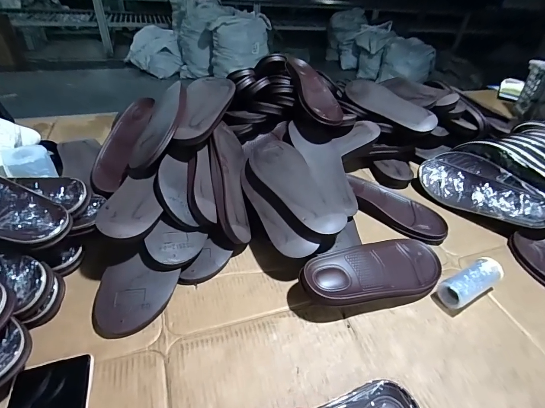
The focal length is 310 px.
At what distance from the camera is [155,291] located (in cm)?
41.8

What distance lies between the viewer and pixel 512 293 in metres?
0.480

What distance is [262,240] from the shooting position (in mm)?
517

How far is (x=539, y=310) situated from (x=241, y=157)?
0.546 m

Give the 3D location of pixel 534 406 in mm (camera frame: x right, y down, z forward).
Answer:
(308, 239, 361)

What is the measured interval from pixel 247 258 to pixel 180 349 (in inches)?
6.74

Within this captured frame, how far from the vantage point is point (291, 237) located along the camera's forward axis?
469mm

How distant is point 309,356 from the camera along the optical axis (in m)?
0.382

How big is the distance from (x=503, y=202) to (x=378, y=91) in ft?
1.289

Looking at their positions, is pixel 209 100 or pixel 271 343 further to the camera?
pixel 209 100

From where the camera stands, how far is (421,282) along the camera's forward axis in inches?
18.24

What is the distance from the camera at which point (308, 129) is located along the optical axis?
651 mm

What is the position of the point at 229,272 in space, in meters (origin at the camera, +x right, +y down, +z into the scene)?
(-0.067, 0.108, 0.481)

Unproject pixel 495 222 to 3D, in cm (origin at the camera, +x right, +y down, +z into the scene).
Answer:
(43.3, 3.6, 59.8)

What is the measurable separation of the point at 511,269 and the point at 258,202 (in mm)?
442

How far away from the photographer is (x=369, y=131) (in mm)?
702

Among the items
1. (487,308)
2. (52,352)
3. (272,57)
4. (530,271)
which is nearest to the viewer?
(52,352)

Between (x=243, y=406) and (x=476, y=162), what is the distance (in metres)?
0.664

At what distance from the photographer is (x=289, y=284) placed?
0.467 m

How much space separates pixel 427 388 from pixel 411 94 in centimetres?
68.2

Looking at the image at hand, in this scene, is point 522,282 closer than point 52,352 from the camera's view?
No

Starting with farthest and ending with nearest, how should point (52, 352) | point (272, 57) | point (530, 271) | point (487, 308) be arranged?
point (272, 57)
point (530, 271)
point (487, 308)
point (52, 352)
